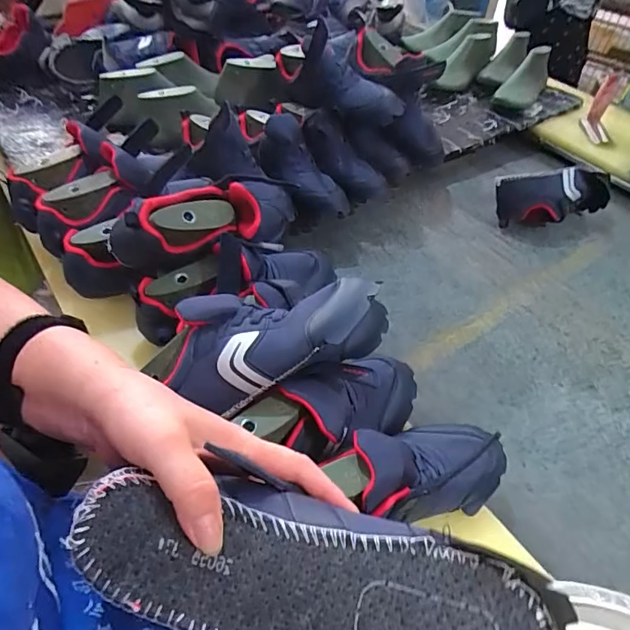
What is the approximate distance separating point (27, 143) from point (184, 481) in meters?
0.860

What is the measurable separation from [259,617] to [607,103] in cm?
119.7

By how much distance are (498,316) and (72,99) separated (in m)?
0.965

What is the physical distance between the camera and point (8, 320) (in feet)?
1.071

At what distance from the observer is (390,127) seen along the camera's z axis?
77.8 cm

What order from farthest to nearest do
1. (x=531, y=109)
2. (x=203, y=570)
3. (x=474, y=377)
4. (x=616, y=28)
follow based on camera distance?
(x=616, y=28), (x=531, y=109), (x=474, y=377), (x=203, y=570)

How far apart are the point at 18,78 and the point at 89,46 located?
6.64 inches

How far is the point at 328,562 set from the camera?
237mm

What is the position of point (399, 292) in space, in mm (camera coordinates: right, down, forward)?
(133, -36, 744)

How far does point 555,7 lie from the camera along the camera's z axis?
148.4 centimetres

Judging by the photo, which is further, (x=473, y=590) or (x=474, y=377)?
(x=474, y=377)

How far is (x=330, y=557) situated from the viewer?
238 millimetres

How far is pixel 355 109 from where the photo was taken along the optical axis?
2.532ft

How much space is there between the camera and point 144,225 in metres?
0.488

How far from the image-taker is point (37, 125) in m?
0.903

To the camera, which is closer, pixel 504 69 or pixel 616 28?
pixel 504 69

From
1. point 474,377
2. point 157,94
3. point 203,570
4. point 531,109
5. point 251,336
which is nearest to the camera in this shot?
point 203,570

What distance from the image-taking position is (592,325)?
0.713 m

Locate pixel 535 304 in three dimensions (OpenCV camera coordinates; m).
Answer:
(0.347, -0.017, 0.743)

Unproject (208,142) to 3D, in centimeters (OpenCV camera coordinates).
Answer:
(-16.9, -27.3, 74.9)

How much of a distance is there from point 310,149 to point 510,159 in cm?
51.5

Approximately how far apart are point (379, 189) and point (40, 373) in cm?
61.9

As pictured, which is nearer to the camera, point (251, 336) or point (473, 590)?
point (473, 590)
